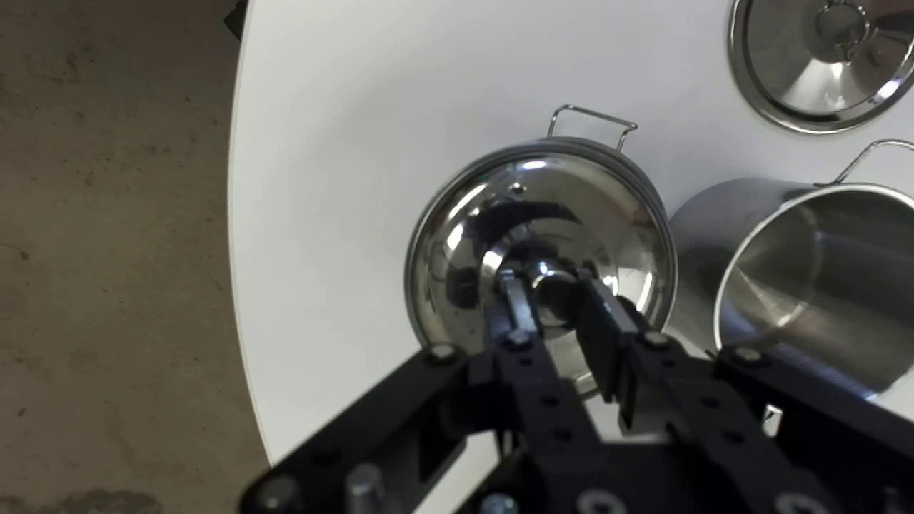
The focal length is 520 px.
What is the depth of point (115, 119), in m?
0.95
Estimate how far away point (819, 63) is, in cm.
25.1
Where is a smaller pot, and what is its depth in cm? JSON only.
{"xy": [797, 248], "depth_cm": 26.8}
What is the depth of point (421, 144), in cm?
25.6
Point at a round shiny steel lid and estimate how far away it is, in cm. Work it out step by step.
Pixel: (550, 209)
Endpoints: (422, 216), (673, 294)
Size in pixels = √((673 - 422)² + (294 - 216)²) = 263 px
Real size ≈ 9.3 cm
Depth = focal length · real size / size in pixels = 520 · 9.3 / 263 = 18.4 cm
